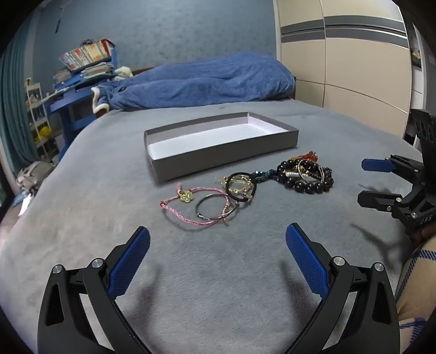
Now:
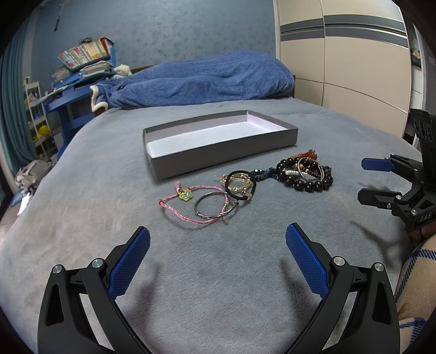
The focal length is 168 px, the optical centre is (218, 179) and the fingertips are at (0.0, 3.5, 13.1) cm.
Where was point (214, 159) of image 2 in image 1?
[215, 161]
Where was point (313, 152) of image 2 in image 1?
[314, 154]
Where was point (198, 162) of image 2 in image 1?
[200, 163]
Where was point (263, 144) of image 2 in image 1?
[264, 146]
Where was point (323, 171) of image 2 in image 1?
[323, 172]
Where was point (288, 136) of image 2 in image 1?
[288, 138]
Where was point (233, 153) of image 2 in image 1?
[234, 155]
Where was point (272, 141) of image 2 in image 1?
[272, 142]
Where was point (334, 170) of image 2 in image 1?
[335, 171]
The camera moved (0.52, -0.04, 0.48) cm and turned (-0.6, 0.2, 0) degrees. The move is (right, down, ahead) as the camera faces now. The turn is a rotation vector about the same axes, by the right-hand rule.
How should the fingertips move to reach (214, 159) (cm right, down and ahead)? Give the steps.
In image 1: (215, 161)
Lens distortion: small
With the camera's turn undone = (215, 161) rotated by (0.6, -0.2, 0) degrees = (214, 159)
Shift in x = 214 − 214 = 0 px, too small to triangulate
Estimated depth ≈ 25.2 cm
Right of the camera = (x − centre x) × depth ÷ focal length = (214 − 218) × 25.2 ÷ 168 = -0.6 cm
Down from the camera = (y − centre y) × depth ÷ focal length = (159 − 179) × 25.2 ÷ 168 = -3.0 cm
From the fingertips = (right, down, depth) − fingertips = (-0.6, -3.0, 25.2) − (0.0, 3.5, 13.1) = (-0.6, -6.5, 12.1) cm
Between the fingers? no
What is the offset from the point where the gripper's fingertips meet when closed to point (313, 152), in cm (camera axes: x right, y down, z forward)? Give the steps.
In image 1: (314, 154)
Lens distortion: too large to triangulate
Estimated depth ≈ 25.7 cm
Right of the camera ≈ 16.7 cm
Down from the camera ≈ -4.7 cm
From the fingertips = (right, down, depth) − fingertips = (16.7, -4.7, 25.7) − (0.0, 3.5, 13.1) = (16.7, -8.2, 12.6) cm
Between the fingers? no
